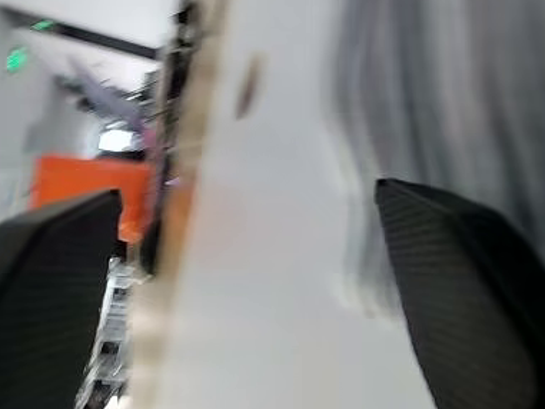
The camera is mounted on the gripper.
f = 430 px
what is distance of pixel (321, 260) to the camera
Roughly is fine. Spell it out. One hundred ninety-nine millimetres
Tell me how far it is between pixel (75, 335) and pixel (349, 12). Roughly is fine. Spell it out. One hundred eighty-five millimetres
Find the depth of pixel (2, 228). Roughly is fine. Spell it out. Sixty-five millimetres
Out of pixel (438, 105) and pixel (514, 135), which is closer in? Pixel (514, 135)
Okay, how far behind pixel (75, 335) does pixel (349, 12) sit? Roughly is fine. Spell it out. One hundred twenty-eight millimetres
